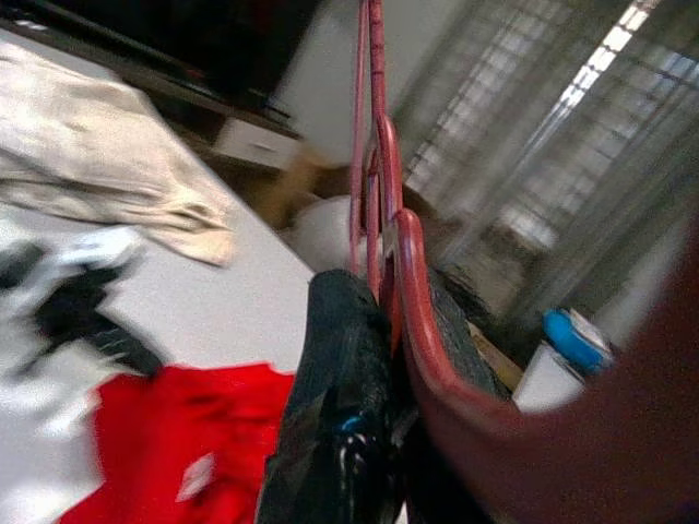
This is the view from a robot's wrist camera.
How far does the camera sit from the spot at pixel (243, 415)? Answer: around 40.4 centimetres
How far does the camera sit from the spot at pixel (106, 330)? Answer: around 34.6 centimetres
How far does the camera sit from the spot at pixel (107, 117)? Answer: around 61.6 centimetres
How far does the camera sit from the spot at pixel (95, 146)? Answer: around 56.3 centimetres
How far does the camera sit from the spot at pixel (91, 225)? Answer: around 58.9 centimetres
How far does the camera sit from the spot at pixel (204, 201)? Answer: around 72.0 centimetres
